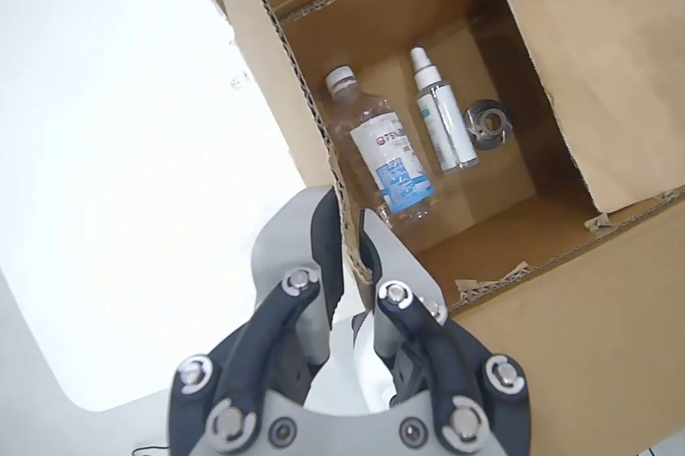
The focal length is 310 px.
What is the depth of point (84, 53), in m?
0.30
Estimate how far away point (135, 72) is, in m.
0.30
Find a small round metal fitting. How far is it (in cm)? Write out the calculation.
Position in the image: (489, 122)
Endpoints: (477, 101), (498, 148)
Size in the image = √((498 − 477)² + (148 − 101)²) = 51 px
Actual size ≈ 4.9 cm
Depth = focal length × actual size ÷ size in the image = 310 × 4.9 ÷ 51 = 29.8 cm
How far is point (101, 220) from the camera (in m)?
0.32
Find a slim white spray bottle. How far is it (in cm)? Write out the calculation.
Position in the image: (441, 119)
Endpoints: (416, 47), (461, 167)
Size in the image = √((461 − 416)² + (167 − 47)²) = 128 px
Actual size ≈ 11.9 cm
Depth = focal length × actual size ÷ size in the image = 310 × 11.9 ÷ 128 = 28.8 cm
